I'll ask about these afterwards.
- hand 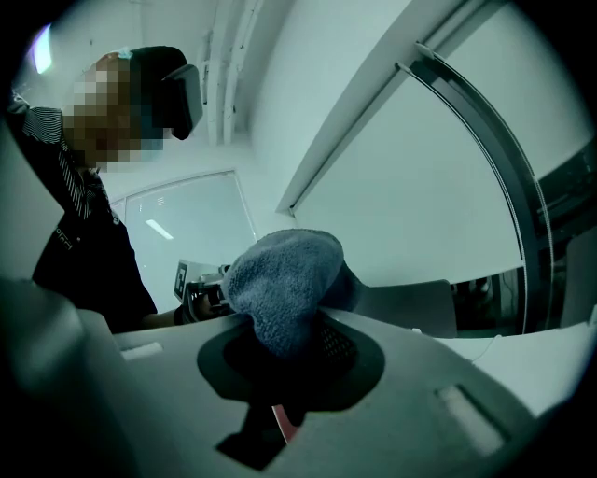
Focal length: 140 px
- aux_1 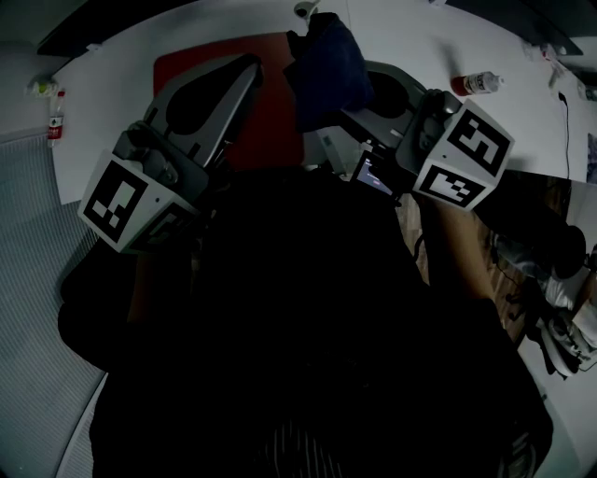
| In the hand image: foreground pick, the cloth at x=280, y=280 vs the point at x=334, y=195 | cloth at x=280, y=280 |
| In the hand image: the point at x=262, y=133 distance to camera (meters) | 1.107 |
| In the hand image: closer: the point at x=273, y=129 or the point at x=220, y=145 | point at x=273, y=129 |
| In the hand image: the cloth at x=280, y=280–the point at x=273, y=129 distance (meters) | 1.203 |
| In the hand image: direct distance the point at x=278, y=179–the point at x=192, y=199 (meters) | 0.787 |
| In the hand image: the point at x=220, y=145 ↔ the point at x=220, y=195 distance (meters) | 0.683 |
